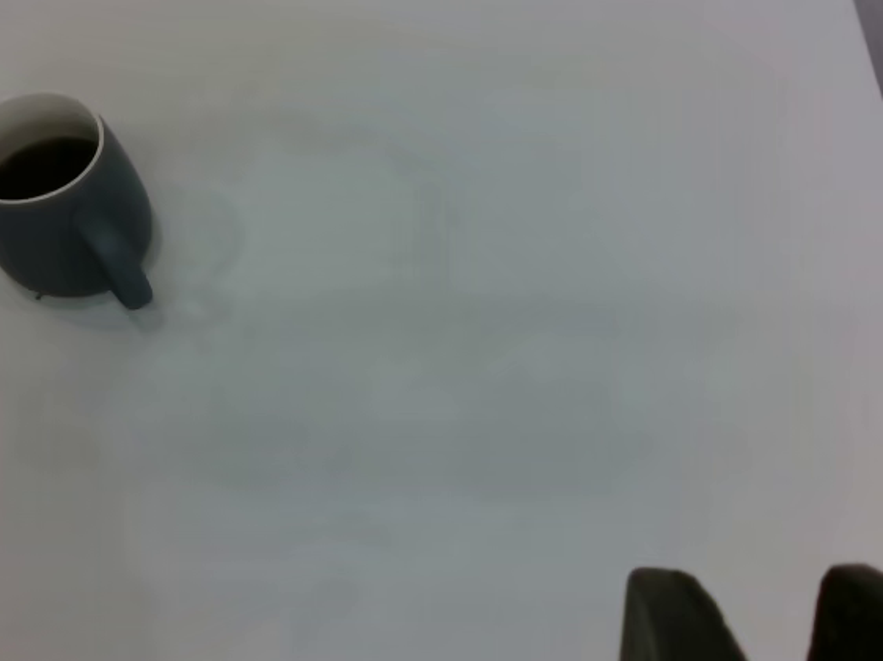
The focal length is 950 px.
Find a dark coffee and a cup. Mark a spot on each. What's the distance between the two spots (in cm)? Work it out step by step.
Dark coffee: pixel (54, 162), depth ≈ 54.9 cm
Cup: pixel (14, 173), depth ≈ 54.4 cm
Gap across the image ≈ 2.2 cm
Depth gap = 54.9 - 54.4 = 0.5 cm
Total distance = sqrt(gap across the image^2 + depth gap^2) = sqrt(2.2^2 + 0.5^2) = 2.3 cm
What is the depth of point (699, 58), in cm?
66.3
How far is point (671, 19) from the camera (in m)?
0.682
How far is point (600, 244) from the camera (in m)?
0.586
